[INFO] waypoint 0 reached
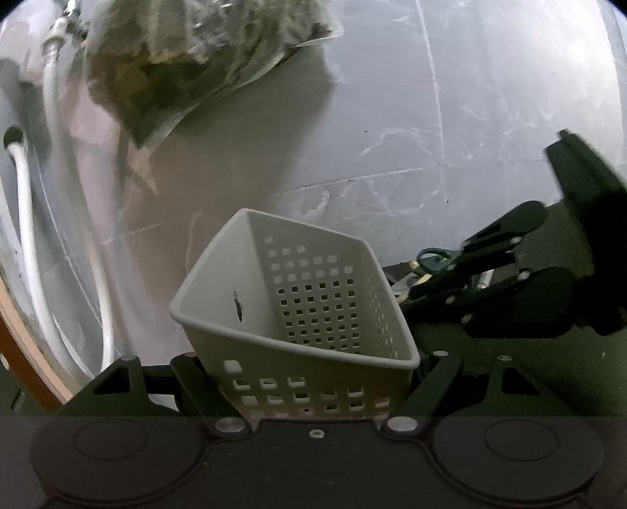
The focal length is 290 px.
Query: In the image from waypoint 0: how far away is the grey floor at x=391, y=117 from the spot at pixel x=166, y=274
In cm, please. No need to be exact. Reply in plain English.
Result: It comes to 42 cm.
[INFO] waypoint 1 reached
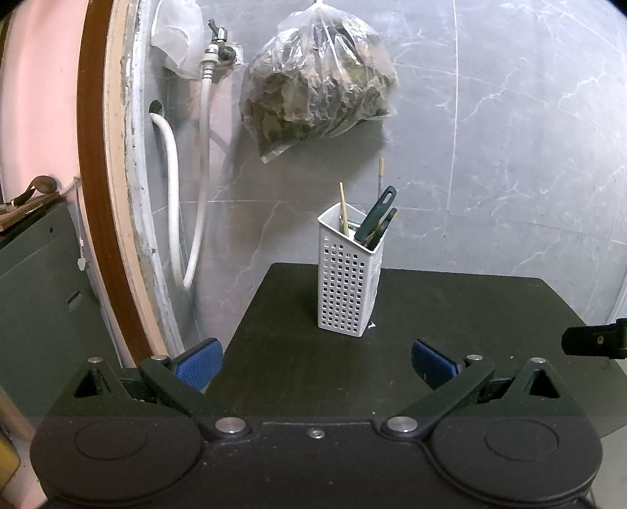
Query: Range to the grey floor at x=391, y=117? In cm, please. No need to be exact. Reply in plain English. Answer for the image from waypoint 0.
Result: 36 cm or so.
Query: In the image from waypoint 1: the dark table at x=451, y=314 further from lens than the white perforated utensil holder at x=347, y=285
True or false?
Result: True.
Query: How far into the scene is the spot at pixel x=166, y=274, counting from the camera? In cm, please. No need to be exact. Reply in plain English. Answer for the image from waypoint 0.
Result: The depth is 42 cm.
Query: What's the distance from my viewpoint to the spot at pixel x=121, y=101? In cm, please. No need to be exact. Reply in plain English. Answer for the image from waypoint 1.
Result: That's 42 cm.
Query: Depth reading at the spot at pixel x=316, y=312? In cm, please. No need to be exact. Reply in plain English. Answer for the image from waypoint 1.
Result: It's roughly 50 cm from the lens.
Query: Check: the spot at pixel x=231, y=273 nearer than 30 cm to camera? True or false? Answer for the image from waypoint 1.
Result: False.
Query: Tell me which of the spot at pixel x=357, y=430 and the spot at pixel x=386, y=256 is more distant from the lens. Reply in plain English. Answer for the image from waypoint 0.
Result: the spot at pixel x=386, y=256
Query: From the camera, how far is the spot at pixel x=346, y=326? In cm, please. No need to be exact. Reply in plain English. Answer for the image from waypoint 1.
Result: Roughly 44 cm.
